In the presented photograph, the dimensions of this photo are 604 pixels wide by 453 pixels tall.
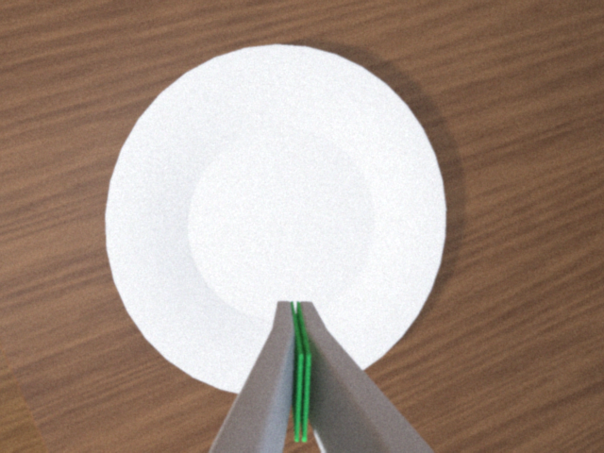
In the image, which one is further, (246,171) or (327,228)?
(327,228)

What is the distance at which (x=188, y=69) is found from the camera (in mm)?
282

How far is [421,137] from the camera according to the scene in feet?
1.053

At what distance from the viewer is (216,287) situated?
11.66 inches

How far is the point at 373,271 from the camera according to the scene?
0.330 metres

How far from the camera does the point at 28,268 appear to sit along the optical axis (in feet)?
0.858

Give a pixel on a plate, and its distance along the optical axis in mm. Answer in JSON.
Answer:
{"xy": [274, 209], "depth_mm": 305}

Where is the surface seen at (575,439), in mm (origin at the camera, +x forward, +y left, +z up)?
(416, -248, -195)

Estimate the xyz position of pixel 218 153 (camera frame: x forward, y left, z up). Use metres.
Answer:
(0.289, 0.057, 0.049)

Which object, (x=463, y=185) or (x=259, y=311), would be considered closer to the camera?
(x=259, y=311)

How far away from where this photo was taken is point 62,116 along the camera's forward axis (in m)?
0.261

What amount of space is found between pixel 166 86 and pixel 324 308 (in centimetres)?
19.1

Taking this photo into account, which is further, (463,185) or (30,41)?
(463,185)

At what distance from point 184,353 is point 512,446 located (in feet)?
1.001

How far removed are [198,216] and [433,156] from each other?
17.6 cm

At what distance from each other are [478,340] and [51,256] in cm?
33.4

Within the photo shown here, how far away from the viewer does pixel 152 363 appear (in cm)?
29.1

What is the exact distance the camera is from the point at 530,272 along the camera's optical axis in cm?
38.4
